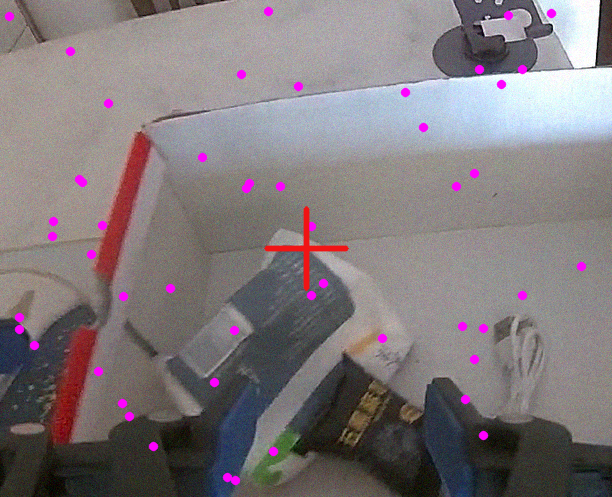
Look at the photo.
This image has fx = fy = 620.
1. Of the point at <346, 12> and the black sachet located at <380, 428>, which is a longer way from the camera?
point at <346, 12>
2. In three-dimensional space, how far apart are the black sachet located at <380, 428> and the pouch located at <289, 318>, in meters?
0.067
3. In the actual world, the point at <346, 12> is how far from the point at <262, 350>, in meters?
0.372
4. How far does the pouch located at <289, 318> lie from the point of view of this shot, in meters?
0.298
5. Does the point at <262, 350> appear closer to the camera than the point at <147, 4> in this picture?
Yes
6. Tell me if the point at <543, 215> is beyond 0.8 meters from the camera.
No
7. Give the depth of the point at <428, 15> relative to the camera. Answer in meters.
0.517
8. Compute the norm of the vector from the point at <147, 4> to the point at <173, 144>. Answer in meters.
1.067
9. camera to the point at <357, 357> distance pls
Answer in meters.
0.309
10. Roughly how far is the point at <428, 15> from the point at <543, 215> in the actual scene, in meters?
0.248
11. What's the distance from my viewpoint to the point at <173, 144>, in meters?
0.330
